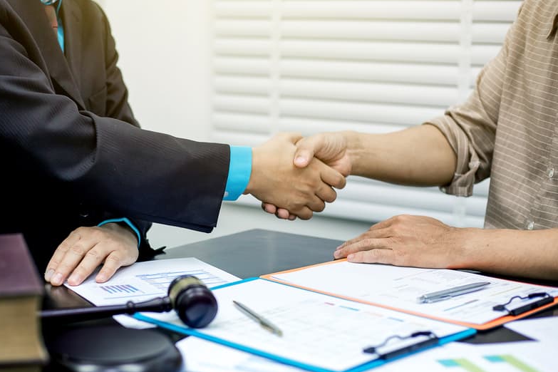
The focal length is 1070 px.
Question: How much distance separates the camera from point (65, 84) in m?
Answer: 1.66 m

Question: Point (459, 328) is how far from the camera in m?
Answer: 1.17 m

Question: Depth to the rolled-up sleeve at (475, 127), please. [m]
Answer: 1.95 m

Question: depth check: point (190, 219) beyond the sound block at (112, 361)?
Answer: Yes

Question: Distance, the sound block at (112, 361) to the rolled-up sleeve at (475, 127) in m?
Answer: 1.14 m

Question: From this vantage point, how far off is the blue clipboard at (318, 369) in m?
Answer: 1.06 m

Question: camera to point (212, 194) distance pls
[m]
Answer: 1.53 m

